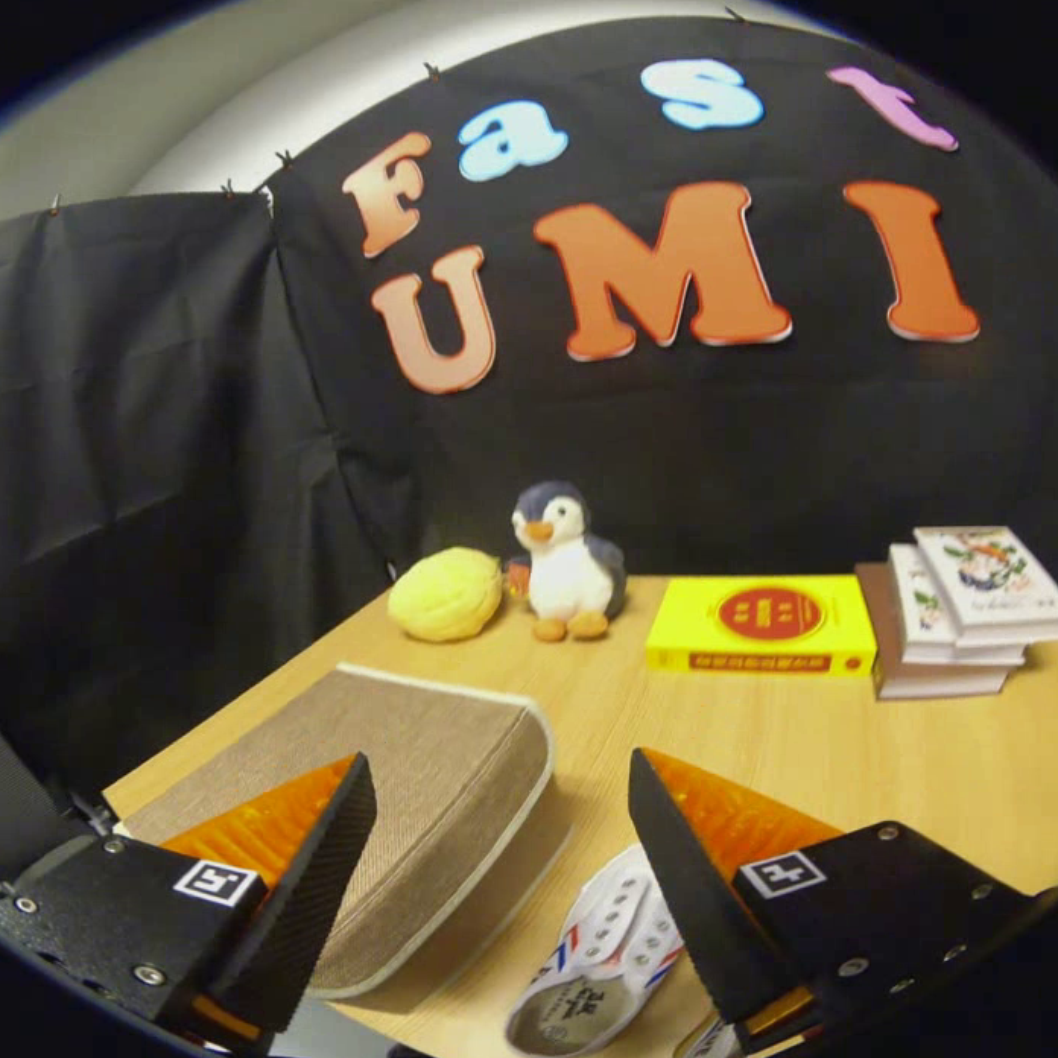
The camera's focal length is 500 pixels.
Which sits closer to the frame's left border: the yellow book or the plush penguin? the plush penguin
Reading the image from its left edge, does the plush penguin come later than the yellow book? no
